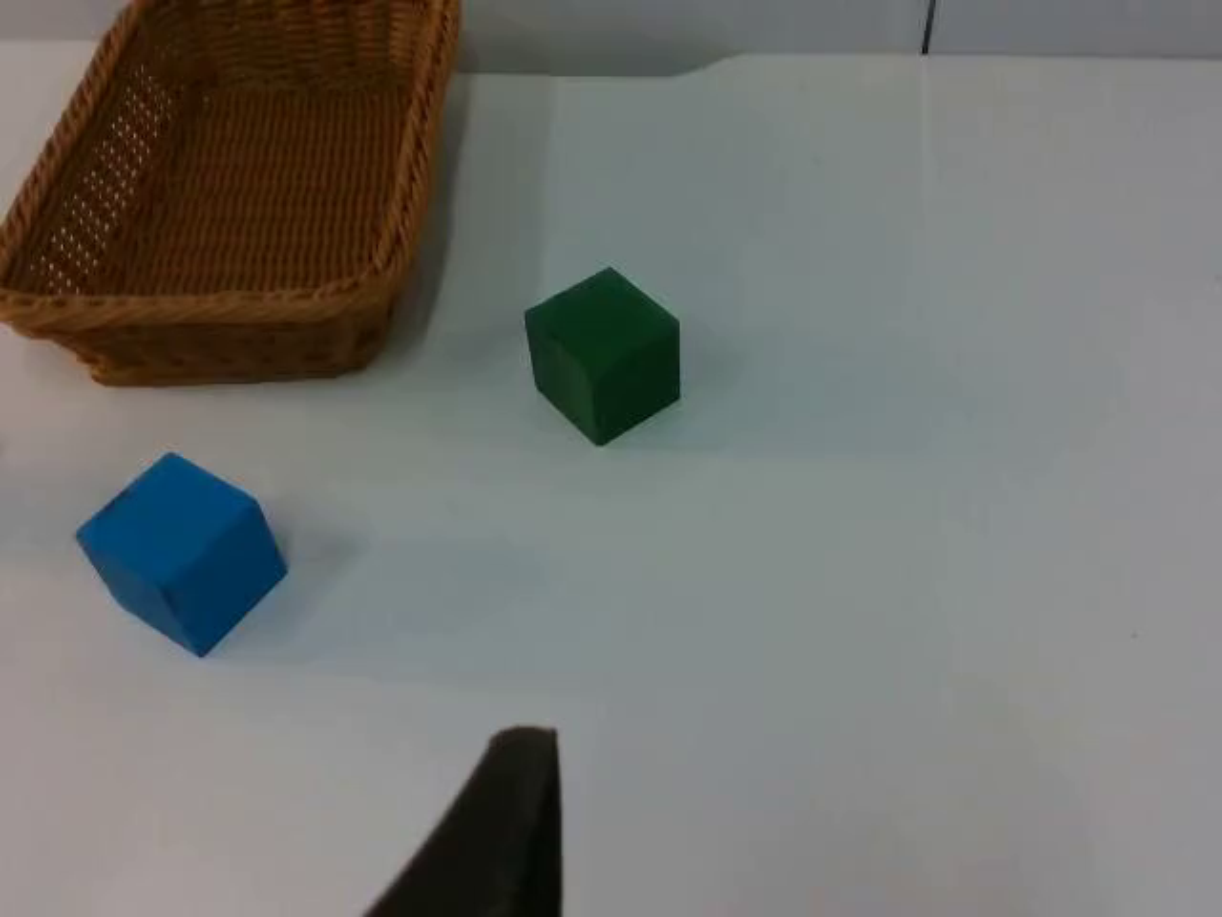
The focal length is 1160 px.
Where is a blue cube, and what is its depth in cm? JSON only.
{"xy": [180, 545], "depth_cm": 43.7}
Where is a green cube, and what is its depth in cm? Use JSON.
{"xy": [604, 342], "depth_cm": 49.5}
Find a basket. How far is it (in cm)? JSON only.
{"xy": [218, 211], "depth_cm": 62.9}
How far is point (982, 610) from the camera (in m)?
0.457
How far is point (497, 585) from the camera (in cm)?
47.6
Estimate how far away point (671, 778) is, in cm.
41.8
